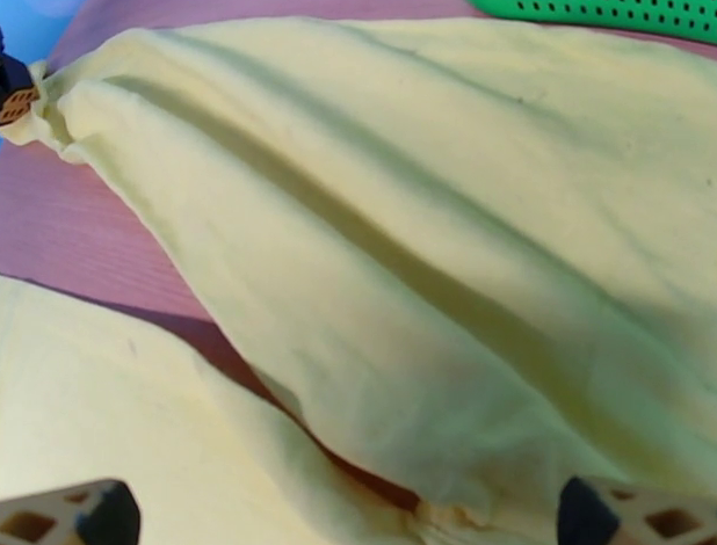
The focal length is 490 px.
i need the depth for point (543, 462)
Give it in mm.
130 millimetres
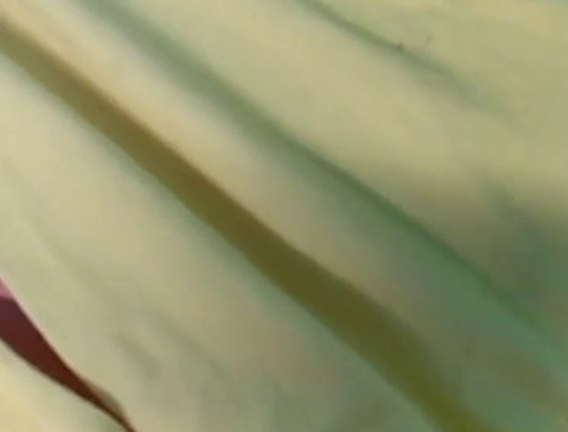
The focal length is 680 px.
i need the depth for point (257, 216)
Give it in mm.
223 millimetres
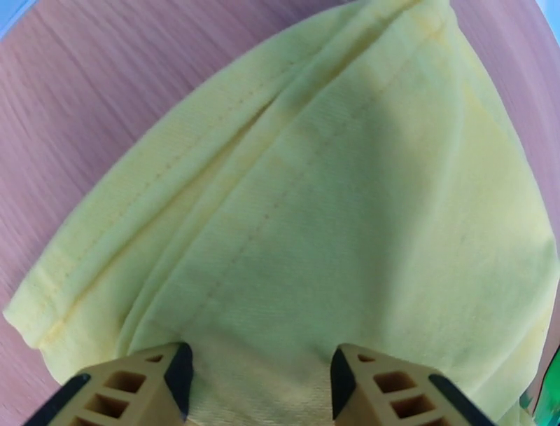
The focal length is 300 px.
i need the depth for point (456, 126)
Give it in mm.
99 millimetres
